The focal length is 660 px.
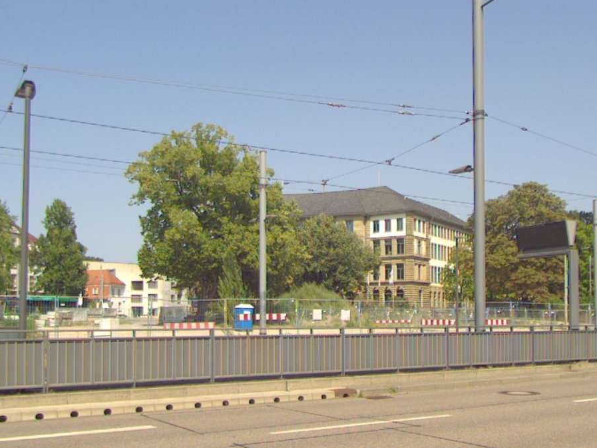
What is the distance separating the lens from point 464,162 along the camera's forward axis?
1608 centimetres

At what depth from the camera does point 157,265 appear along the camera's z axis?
6736cm

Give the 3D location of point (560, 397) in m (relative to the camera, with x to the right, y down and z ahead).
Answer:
(4.34, 2.76, 10.75)

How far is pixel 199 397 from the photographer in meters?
10.7

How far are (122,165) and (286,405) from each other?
2377 inches

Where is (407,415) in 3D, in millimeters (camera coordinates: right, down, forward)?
(1536, 2582, 9053)

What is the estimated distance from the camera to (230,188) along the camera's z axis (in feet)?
226

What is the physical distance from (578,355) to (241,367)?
9929 mm

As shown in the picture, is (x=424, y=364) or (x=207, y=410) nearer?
(x=207, y=410)

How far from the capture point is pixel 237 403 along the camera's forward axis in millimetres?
10622

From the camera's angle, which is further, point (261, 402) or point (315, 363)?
point (315, 363)

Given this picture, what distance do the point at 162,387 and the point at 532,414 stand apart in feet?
19.1

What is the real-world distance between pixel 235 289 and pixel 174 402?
149ft

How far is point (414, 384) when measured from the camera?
13.0m

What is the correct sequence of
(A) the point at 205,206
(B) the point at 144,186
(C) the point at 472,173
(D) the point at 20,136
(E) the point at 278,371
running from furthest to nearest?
1. (A) the point at 205,206
2. (B) the point at 144,186
3. (C) the point at 472,173
4. (E) the point at 278,371
5. (D) the point at 20,136

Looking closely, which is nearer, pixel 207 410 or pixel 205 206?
pixel 207 410

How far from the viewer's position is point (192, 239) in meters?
66.2

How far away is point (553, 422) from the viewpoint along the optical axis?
8.24 m

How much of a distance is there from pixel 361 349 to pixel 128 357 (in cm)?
488

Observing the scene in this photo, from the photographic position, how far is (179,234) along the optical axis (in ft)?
238

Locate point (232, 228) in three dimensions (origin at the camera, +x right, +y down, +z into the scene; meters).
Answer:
(-6.86, 0.49, 68.13)

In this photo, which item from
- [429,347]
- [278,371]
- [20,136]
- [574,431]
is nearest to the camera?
[574,431]

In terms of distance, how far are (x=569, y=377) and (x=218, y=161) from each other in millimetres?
59275
